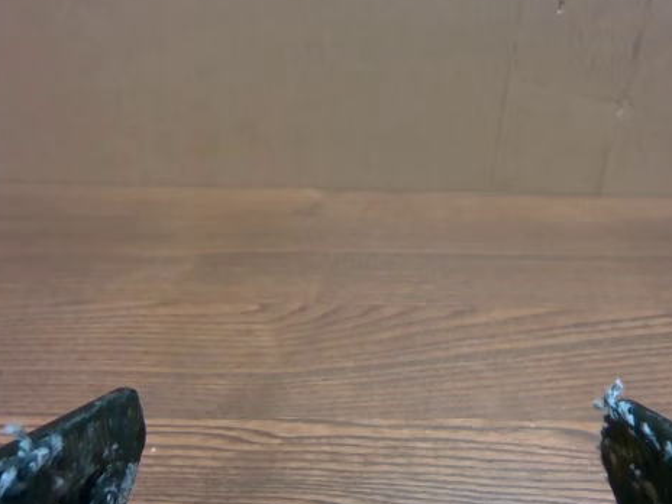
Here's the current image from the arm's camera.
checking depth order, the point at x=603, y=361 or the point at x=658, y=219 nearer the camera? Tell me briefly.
The point at x=603, y=361, it seems.
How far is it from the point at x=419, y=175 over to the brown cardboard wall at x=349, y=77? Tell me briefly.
Roughly 15.0 cm.
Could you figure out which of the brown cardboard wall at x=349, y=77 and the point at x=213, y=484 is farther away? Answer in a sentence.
That would be the brown cardboard wall at x=349, y=77.
